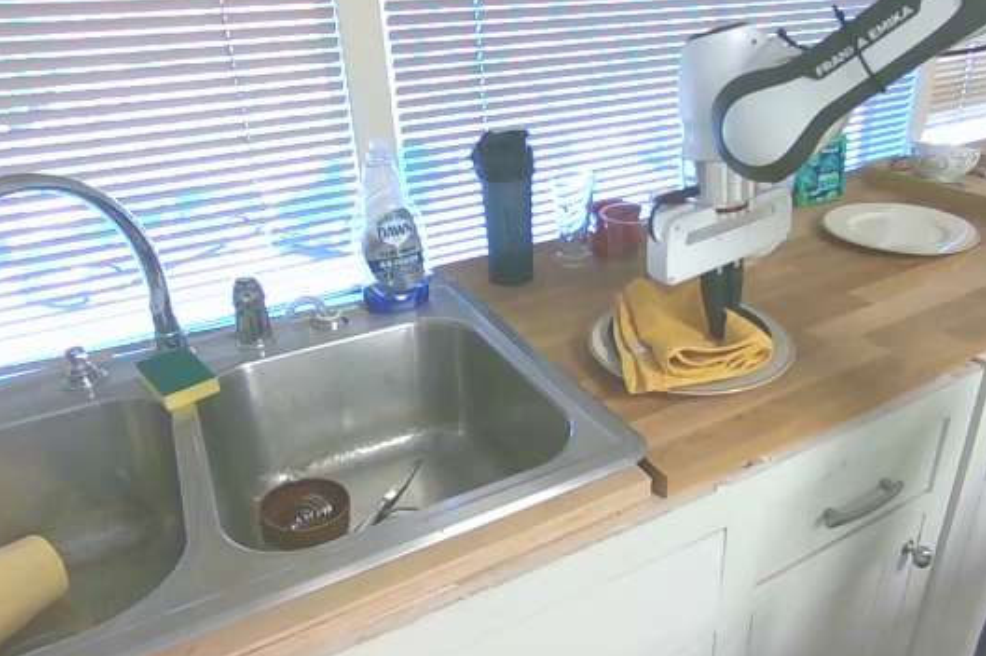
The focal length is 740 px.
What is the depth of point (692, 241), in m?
0.803
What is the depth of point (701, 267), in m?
0.822
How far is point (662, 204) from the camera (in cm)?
78.3
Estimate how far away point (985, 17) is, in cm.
55.5
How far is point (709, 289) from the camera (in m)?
0.870
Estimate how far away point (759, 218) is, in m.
0.852
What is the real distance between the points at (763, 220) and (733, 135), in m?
0.221
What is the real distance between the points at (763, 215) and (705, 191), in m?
0.104
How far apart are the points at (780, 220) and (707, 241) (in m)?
0.117
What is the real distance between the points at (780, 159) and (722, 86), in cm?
13.3
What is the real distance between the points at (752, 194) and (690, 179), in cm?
6.8
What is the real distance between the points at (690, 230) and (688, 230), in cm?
0.3
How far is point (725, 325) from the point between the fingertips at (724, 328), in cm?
1.7
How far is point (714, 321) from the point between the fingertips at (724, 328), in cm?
1.7
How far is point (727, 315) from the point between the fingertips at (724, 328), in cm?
2.5
